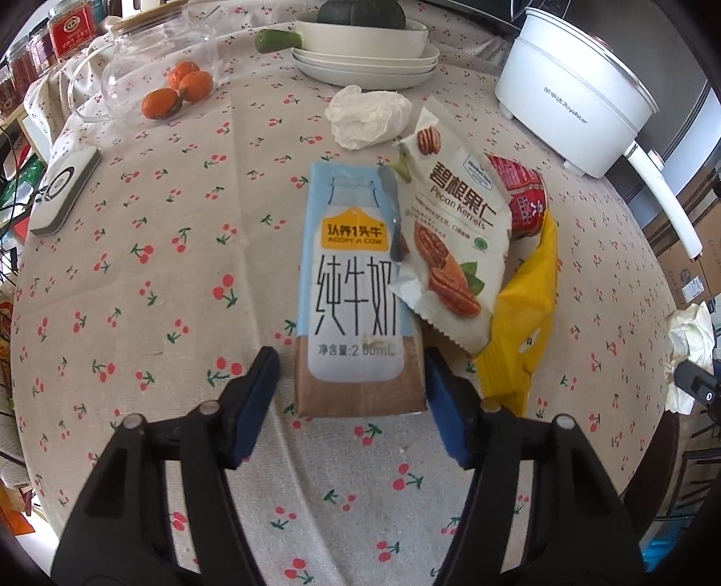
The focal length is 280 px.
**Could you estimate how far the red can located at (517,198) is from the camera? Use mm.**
139 mm

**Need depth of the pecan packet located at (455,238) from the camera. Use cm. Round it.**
11 cm

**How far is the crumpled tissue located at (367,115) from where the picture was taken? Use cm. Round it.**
18 cm

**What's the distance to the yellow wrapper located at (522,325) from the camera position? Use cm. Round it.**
10 cm

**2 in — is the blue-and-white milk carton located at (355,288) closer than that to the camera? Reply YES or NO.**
NO

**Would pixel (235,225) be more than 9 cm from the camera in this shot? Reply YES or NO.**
YES

